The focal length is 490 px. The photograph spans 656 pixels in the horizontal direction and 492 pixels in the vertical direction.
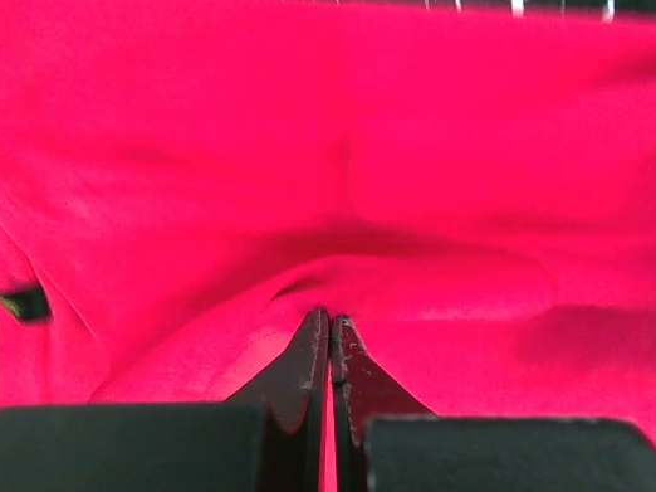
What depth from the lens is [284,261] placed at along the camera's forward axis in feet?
0.635

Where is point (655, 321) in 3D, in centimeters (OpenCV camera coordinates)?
(13.4, 3.1, 19.4)

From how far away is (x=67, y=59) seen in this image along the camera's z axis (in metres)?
0.174

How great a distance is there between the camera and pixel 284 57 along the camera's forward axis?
0.561 ft

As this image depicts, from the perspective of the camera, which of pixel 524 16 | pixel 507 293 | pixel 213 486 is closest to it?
pixel 213 486

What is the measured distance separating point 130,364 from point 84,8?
0.137m

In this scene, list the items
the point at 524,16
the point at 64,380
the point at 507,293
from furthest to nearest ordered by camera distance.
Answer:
the point at 64,380 > the point at 507,293 > the point at 524,16

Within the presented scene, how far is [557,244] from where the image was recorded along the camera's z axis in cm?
18.7

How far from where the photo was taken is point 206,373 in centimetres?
20.3

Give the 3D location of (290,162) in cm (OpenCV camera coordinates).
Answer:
(-1.3, -3.0, 17.9)

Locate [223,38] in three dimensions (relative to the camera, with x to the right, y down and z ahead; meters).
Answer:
(-0.036, -0.071, 0.171)

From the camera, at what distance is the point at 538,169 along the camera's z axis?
17.3cm

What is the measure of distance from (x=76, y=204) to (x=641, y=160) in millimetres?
205

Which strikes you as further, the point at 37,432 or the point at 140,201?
the point at 140,201

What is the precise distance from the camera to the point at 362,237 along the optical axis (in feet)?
0.618

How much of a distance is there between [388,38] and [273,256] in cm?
8.9

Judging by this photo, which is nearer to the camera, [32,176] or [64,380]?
[32,176]

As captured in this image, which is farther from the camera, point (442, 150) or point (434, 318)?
point (434, 318)

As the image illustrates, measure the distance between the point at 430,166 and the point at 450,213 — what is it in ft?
0.064

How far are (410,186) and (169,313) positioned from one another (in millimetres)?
110

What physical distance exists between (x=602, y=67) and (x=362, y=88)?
3.21 inches

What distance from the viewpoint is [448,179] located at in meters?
0.176

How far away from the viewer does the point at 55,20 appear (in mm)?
172
